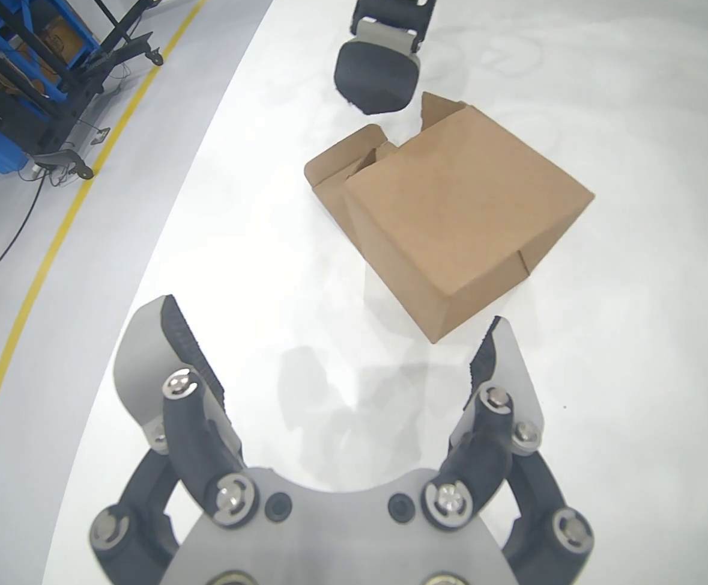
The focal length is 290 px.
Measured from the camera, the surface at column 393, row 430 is 17.0 cm away.
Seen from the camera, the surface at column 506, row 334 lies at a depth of 10.8 cm.
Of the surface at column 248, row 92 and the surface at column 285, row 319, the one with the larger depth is the surface at column 248, row 92.
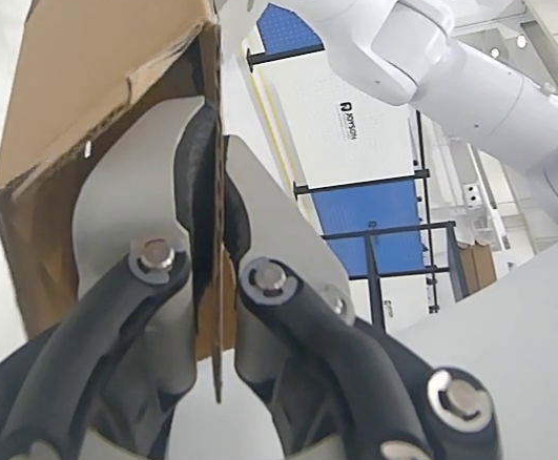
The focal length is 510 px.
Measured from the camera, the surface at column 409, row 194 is 398.7 cm away.
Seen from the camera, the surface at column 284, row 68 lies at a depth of 354.6 cm.
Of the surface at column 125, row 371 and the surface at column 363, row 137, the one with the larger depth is the surface at column 363, row 137.
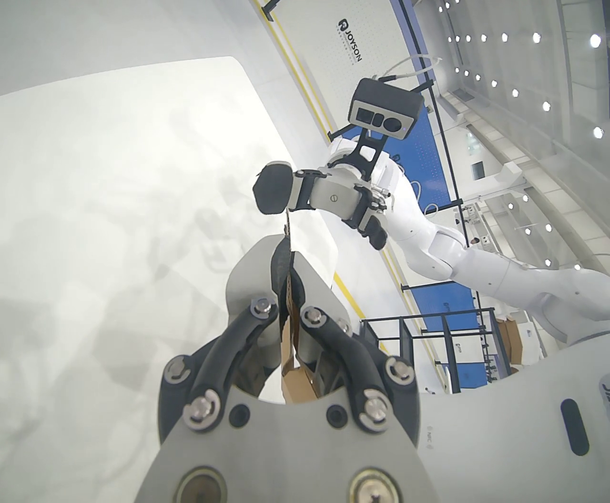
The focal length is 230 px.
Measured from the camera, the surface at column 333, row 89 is 241.0 cm away.
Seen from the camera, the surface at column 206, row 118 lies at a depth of 38.2 cm.
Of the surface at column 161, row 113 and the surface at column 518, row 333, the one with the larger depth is the surface at column 518, row 333.
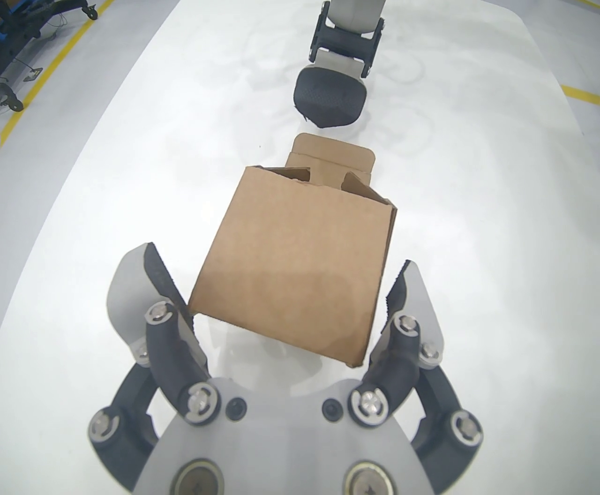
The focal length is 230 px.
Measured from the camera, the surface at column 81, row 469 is 13.5 cm away.
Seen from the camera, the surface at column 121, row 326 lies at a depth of 8.3 cm.
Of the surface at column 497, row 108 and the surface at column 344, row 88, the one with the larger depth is the surface at column 497, row 108.
